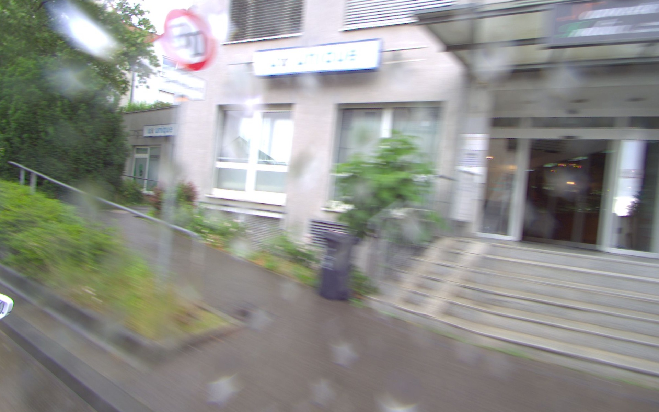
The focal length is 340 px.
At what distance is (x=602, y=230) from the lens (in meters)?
8.21

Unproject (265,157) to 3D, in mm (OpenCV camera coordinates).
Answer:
(-1773, -1506, 9158)

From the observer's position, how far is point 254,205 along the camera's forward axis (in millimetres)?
8581

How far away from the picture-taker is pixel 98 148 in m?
9.09

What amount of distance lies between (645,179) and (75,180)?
13.4m

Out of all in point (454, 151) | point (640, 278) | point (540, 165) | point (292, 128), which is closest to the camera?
point (640, 278)

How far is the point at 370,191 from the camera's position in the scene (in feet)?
17.4

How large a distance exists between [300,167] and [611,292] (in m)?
6.05

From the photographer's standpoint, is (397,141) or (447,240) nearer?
(447,240)

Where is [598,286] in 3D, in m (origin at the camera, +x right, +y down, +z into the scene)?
(3.34, 0.85, 4.23)

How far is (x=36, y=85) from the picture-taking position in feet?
27.0

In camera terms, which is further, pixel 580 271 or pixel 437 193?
pixel 437 193

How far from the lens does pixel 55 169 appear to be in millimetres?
8451

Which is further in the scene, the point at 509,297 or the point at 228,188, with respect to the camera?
the point at 228,188

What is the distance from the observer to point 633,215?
7.41 m

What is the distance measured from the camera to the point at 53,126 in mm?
8294

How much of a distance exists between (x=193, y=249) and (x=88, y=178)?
4799 millimetres

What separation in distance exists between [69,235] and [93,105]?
6384 millimetres

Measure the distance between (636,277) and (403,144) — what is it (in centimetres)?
356

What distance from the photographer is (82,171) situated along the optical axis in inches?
348

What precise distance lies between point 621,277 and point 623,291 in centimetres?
16

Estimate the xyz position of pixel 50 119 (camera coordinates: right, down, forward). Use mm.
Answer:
(-6753, -2220, 8170)

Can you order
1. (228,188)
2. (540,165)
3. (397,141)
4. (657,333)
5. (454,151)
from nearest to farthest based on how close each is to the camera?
(657,333) < (397,141) < (454,151) < (228,188) < (540,165)
